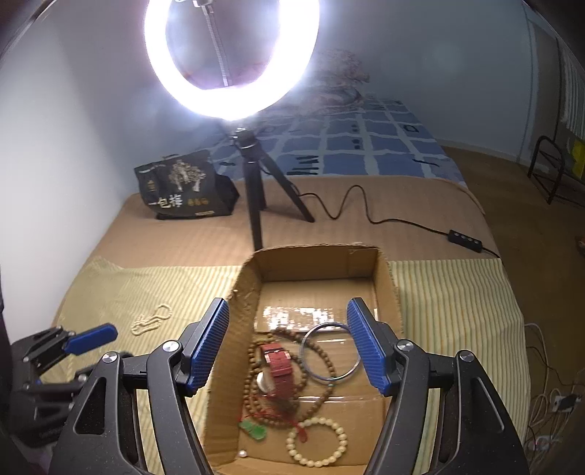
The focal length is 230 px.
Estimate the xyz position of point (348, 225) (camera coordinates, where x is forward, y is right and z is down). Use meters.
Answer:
(0.380, 0.105, -0.029)

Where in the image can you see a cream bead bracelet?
(316, 442)

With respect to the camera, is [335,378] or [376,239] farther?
[376,239]

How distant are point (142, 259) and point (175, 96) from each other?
0.336 metres

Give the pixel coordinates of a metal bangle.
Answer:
[329, 353]

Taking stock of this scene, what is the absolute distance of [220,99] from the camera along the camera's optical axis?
0.237m

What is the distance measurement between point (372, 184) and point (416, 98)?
1.210 m

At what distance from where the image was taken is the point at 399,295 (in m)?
0.267

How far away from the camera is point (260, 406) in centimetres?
19.4

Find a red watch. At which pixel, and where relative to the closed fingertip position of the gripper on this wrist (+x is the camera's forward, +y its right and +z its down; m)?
[280, 369], offset (0.047, -0.008, 0.075)

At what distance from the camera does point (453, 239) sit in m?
0.304

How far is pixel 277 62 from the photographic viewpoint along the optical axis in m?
0.169

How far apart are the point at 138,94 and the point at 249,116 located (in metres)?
0.695

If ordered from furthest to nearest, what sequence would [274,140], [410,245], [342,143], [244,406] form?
[274,140], [342,143], [410,245], [244,406]

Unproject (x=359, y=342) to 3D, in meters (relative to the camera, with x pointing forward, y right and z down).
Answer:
(0.092, 0.033, 0.045)

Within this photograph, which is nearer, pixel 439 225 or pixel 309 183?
pixel 439 225

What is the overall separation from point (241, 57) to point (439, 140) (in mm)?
1614

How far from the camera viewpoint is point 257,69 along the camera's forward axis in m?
0.187

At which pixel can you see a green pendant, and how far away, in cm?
(252, 429), 17.5 cm

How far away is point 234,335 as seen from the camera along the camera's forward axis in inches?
9.03

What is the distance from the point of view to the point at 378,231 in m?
0.356

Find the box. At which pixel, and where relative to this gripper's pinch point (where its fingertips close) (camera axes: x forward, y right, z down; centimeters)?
[241,289], offset (13.3, -5.6, 1.9)

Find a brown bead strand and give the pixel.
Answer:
[314,395]
